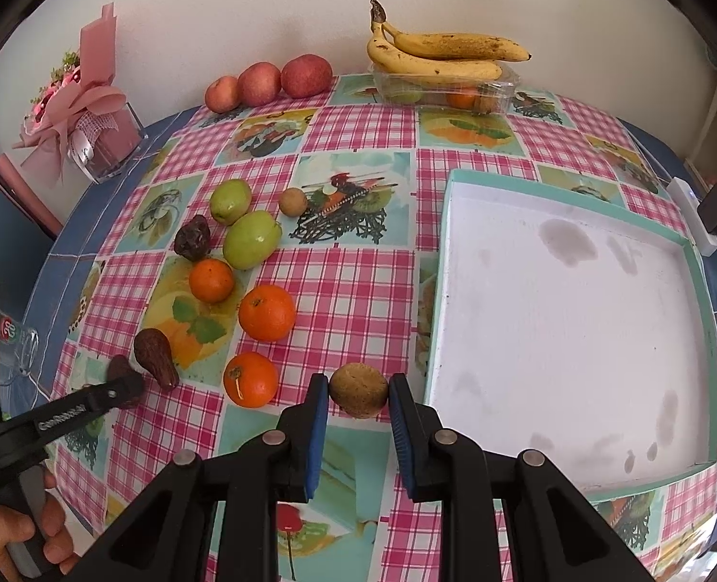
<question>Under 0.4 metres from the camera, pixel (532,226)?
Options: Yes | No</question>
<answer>Yes</answer>
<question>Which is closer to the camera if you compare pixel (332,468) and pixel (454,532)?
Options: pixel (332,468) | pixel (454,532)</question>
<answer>pixel (454,532)</answer>
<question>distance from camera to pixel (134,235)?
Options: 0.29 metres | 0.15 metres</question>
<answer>0.29 metres</answer>
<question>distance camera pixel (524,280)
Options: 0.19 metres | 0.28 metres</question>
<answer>0.19 metres</answer>
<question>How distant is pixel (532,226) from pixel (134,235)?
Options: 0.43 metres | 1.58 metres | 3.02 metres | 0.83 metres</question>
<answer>0.43 metres</answer>
